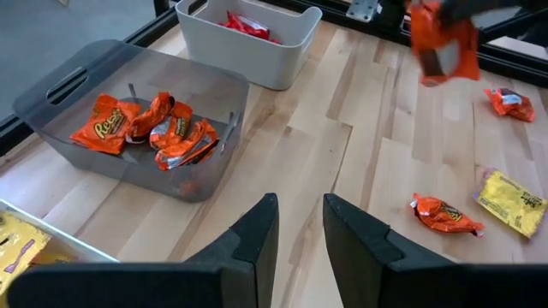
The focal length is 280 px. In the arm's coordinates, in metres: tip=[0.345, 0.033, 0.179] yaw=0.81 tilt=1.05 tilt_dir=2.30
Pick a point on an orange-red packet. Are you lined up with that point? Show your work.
Orange-red packet: at (443, 47)
Going straight down, the gripper lands at: (260, 307)
Error right in the picture ≈ 0.112 m
Error up in the picture ≈ 0.134 m
Picture right, in the arm's axes = (cos(yaw), sin(yaw)) = (cos(0.81), sin(0.81)) = (0.689, 0.724)
Picture up, in the arm's axes = (-sin(yaw), cos(yaw)) = (-0.724, 0.689)
Move = error right × picture right + error up × picture up = 0.112 × (0.689, 0.724) + 0.134 × (-0.724, 0.689) = (-0.020, 0.173) m
New position = tip + move = (0.345, 0.033) + (-0.020, 0.173) = (0.325, 0.206) m
Length of the move = √((-0.020)² + 0.173²) = 0.174 m
Lined up (within 0.02 m)? 0.174 ≥ 0.02, so no
